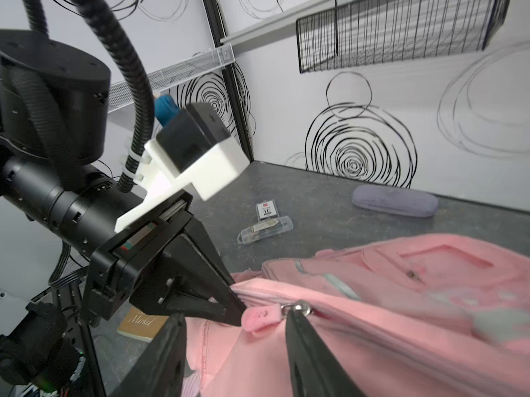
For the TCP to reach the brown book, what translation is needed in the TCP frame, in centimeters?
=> The arm brings its fingertips to the brown book by translating the gripper 17.9cm to the left, 32.3cm down and 22.3cm forward.
